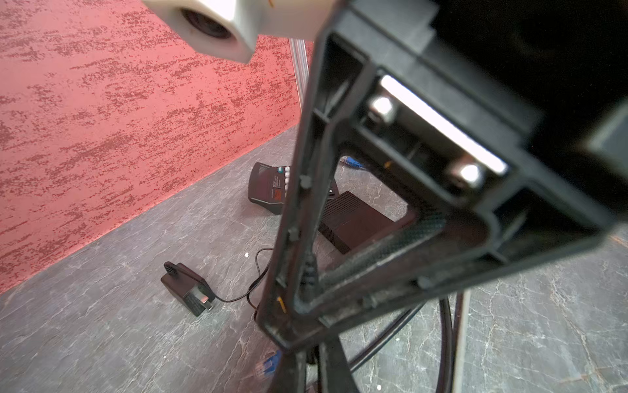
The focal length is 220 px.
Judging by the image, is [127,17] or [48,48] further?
[127,17]

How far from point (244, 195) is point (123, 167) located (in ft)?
0.771

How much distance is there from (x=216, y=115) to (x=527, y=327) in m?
0.606

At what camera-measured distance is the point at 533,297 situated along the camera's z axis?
20.1 centimetres

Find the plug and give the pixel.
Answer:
(308, 272)

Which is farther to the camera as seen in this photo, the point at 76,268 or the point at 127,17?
the point at 127,17

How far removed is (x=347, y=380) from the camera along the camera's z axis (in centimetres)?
6.0

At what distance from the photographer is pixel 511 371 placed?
0.164 meters

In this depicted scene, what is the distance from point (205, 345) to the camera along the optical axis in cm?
21.7

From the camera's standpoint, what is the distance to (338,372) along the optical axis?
63 mm

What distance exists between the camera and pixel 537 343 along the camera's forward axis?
17.4 centimetres

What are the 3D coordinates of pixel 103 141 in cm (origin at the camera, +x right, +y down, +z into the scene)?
(-36.8, -8.8, 39.1)

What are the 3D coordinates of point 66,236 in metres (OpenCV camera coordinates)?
(-0.426, 0.068, 0.385)

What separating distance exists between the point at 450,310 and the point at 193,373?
24.0 cm

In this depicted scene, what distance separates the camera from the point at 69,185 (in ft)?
1.218

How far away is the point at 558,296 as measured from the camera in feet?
0.650

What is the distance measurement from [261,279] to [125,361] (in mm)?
145
